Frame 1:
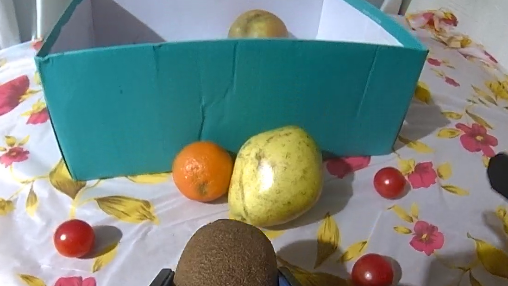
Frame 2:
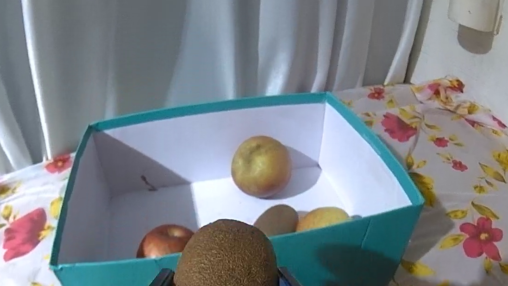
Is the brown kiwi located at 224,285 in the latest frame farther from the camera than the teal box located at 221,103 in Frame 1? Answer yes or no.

no

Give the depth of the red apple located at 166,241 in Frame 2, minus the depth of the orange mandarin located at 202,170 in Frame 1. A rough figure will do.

74 millimetres

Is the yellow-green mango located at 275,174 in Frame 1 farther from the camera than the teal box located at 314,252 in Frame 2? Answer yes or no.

no

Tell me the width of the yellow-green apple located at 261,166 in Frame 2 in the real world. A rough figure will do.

approximately 69 millimetres

